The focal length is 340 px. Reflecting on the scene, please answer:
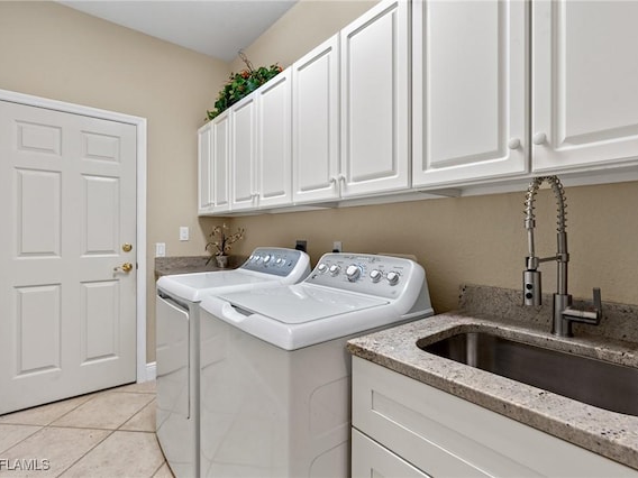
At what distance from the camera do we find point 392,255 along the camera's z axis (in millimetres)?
1578

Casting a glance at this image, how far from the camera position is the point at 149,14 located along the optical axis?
2478 millimetres

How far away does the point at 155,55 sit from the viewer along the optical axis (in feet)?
9.17

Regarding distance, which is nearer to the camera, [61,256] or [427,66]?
[427,66]

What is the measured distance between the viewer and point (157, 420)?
1942 mm

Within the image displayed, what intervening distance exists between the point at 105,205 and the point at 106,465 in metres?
1.69

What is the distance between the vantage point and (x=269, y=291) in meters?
1.51

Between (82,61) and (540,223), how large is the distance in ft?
10.0

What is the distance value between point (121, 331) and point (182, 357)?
1507 mm

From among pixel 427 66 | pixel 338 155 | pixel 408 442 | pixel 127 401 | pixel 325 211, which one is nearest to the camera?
pixel 408 442

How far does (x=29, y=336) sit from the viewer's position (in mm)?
2345

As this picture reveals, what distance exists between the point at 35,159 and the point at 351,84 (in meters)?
2.21

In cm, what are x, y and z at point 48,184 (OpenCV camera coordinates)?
(-182, -37, 239)

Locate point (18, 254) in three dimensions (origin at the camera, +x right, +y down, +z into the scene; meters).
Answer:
(-1.94, 0.10, 2.30)

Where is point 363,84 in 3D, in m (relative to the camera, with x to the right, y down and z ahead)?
(0.18, -0.63, 1.39)

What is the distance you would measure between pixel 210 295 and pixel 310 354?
60 cm

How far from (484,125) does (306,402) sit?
95cm

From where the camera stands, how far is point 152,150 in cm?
281

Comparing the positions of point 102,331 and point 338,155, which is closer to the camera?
point 338,155

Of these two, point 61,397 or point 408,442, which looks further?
point 61,397

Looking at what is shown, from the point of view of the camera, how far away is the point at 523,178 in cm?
98

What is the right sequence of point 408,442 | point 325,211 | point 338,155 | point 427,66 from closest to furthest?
point 408,442
point 427,66
point 338,155
point 325,211

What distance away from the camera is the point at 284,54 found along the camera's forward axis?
241cm
